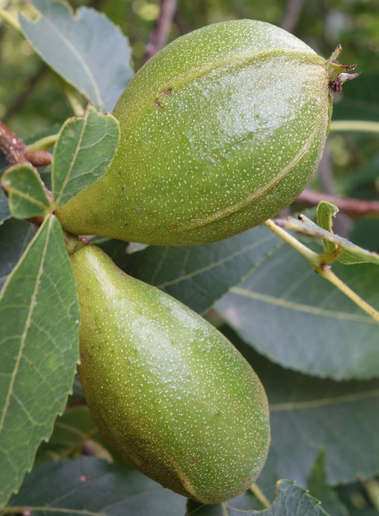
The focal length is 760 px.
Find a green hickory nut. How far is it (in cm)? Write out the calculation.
Pixel: (211, 138)
Edge pixels: (75, 232), (334, 55)
Span in the image = sqrt((334 - 75)^2 + (232 - 55)^2) = 314 px
True span: about 4.0 cm
Distance = focal length * true span / span in the image = 760 * 4.0 / 314 = 9.7 cm
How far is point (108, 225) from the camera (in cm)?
10.3
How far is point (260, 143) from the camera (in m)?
0.094
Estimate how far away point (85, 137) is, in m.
0.094
